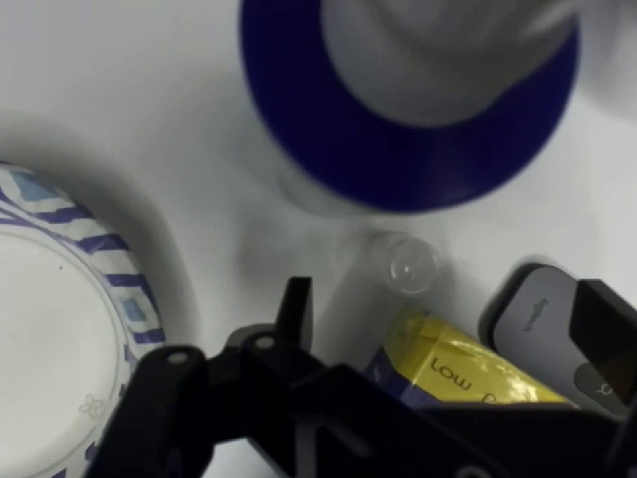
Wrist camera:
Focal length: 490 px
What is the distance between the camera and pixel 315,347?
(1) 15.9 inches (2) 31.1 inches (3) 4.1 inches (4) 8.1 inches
(4) 8.1 inches
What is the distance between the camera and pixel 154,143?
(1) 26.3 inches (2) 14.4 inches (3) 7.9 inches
(3) 7.9 inches
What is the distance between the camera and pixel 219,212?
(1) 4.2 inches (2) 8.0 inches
(2) 8.0 inches
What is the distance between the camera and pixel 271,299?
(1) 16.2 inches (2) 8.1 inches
(2) 8.1 inches
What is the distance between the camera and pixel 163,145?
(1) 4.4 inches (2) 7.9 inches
(2) 7.9 inches
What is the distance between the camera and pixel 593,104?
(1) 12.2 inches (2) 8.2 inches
(2) 8.2 inches
